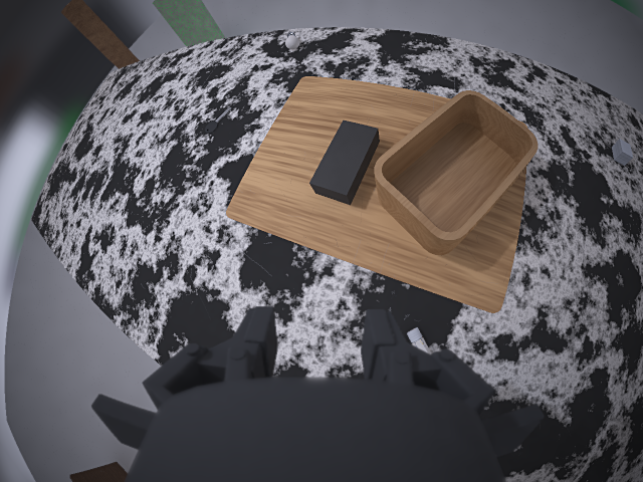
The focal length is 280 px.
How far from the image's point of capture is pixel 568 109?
0.230 m

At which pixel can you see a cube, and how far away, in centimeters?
(619, 152), 18.4 centimeters

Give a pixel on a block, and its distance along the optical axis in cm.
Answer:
[346, 162], 25.4 cm

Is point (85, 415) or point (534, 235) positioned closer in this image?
point (534, 235)

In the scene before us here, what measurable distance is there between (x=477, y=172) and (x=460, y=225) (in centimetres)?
6.2

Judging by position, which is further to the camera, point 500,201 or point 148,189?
point 148,189

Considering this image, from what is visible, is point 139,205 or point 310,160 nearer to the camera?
point 310,160

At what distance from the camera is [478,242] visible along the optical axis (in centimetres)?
22.4

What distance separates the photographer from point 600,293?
0.174 metres

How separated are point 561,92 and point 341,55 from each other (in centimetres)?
32.1

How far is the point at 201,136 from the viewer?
1.164 feet

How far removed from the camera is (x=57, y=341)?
1514 millimetres

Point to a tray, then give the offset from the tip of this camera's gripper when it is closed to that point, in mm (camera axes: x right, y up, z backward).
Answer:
(453, 170), offset (131, 106, -139)

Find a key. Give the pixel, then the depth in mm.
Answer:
(214, 124), 351 mm

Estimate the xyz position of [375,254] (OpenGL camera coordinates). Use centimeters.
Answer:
(4.8, -1.2, -24.6)

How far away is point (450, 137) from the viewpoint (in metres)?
0.256

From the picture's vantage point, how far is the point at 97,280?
1.111ft

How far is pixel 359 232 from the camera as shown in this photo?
25.5 cm

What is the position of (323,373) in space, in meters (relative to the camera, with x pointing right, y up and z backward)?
(0.001, -0.118, -0.228)

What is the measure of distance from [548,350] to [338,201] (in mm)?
253

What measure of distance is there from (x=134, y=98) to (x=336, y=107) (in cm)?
50.7

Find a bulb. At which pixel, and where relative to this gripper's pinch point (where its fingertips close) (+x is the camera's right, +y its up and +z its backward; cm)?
[291,41], offset (-4.5, 34.3, -24.2)
